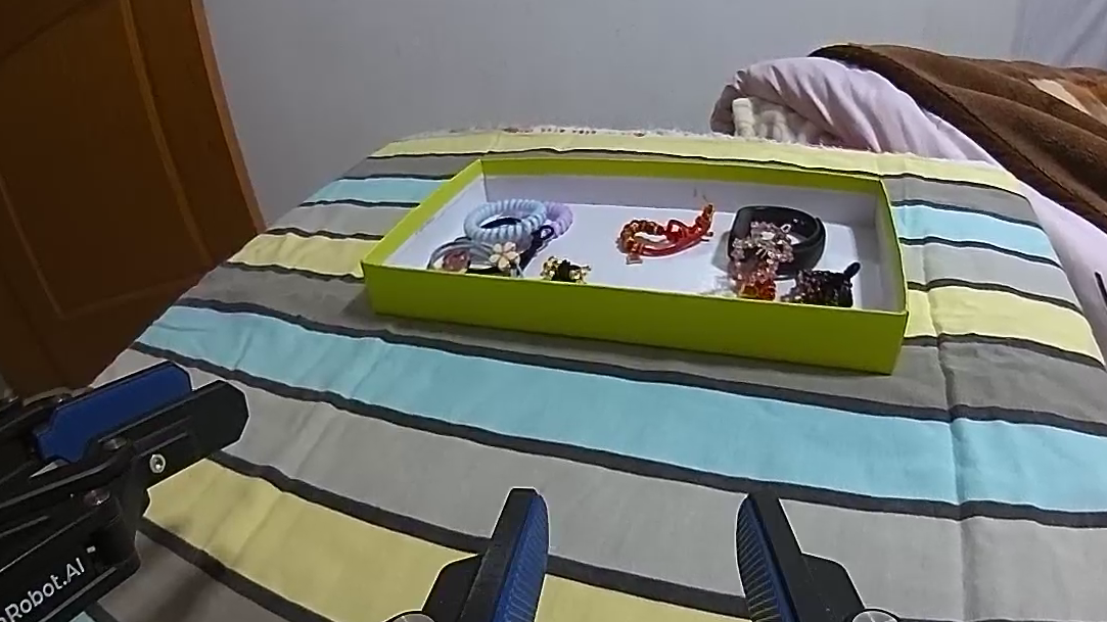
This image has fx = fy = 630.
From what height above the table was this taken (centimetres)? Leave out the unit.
19
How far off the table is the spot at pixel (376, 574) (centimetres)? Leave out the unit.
0
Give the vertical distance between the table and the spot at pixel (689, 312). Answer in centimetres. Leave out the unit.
2
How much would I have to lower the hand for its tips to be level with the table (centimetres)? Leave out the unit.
8
